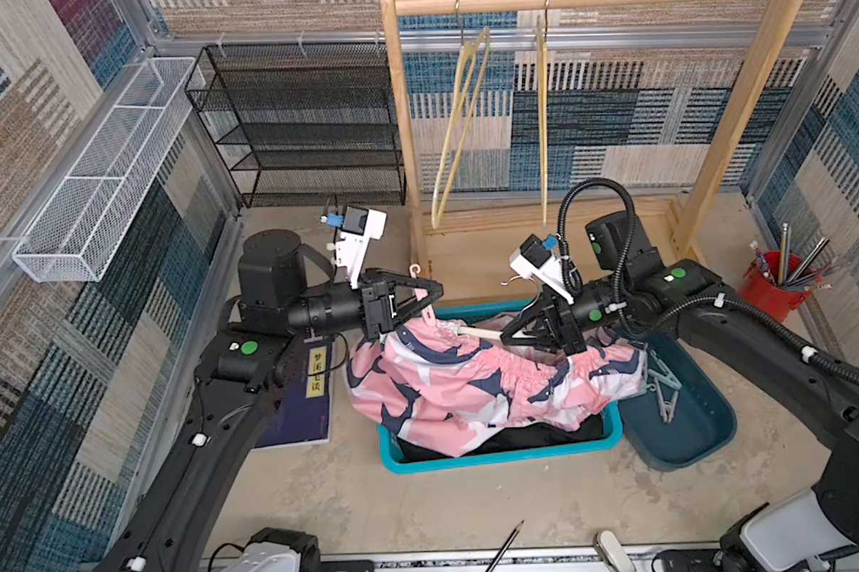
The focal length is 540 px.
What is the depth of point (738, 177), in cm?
125.4
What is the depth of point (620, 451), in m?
0.87
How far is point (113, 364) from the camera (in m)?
0.85
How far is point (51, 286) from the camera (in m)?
0.73
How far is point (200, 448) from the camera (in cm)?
45.7
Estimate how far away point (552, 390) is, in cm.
72.1
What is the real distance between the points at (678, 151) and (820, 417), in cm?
82.5
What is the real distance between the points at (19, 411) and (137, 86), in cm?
50.9
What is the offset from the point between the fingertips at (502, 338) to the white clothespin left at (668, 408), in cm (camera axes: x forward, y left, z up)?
17.4, -28.3, -14.5
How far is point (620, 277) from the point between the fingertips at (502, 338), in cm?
18.5
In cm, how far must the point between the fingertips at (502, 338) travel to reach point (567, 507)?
30.7
